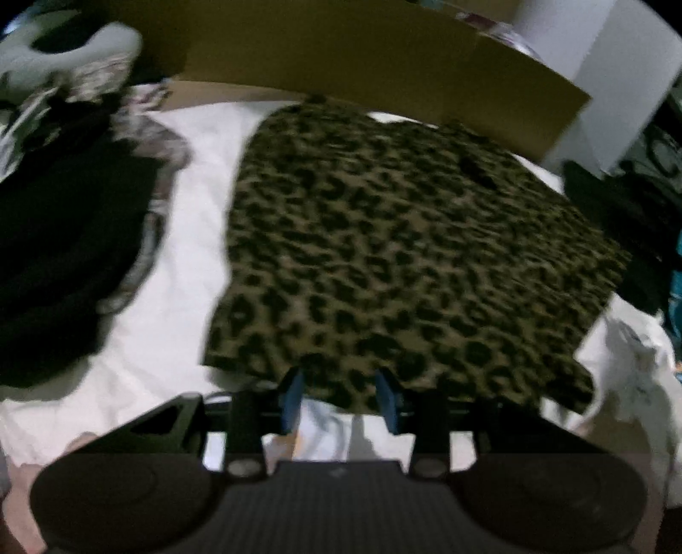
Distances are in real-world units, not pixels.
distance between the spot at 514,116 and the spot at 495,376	49.4 centimetres
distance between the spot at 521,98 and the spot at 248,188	48.7 centimetres
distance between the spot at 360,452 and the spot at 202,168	32.5 centimetres
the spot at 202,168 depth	31.5 centimetres
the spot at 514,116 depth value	45.2 centimetres
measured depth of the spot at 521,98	41.7 centimetres
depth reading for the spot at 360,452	20.3 centimetres
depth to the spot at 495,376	20.2 centimetres
